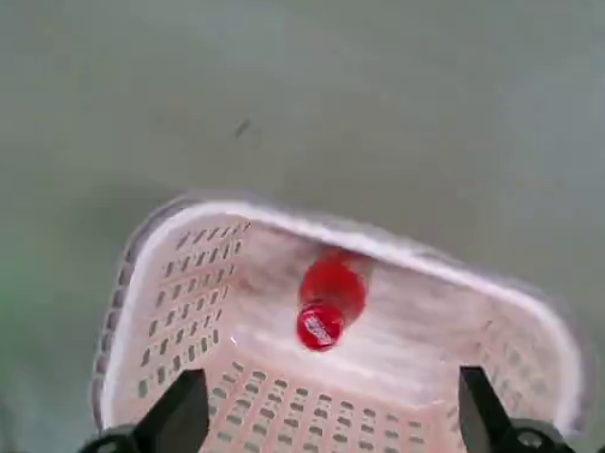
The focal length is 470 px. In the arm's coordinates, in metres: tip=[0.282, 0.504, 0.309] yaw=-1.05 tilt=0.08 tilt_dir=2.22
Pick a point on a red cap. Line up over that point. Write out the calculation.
Red cap: at (332, 300)
Spot straight below the gripper: (380, 227)
Gap right in the image ≈ -0.031 m
Gap up in the image ≈ -0.041 m
Image right, in the arm's axes = (cos(yaw), sin(yaw)) = (cos(-1.05), sin(-1.05)) = (0.498, -0.867)
Image up, in the arm's axes = (-sin(yaw), cos(yaw)) = (0.867, 0.498)
Move = gap right * image right + gap up * image up = -0.031 * (0.498, -0.867) + (-0.041) * (0.867, 0.498) = (-0.051, 0.006) m
Target = tip + move = (0.282, 0.504) + (-0.051, 0.006) = (0.231, 0.510) m
Distance to move = sqrt((-0.051)^2 + 0.006^2) = 0.051 m
Already lined up (within 0.02 m)? 0.051 >= 0.02, so no
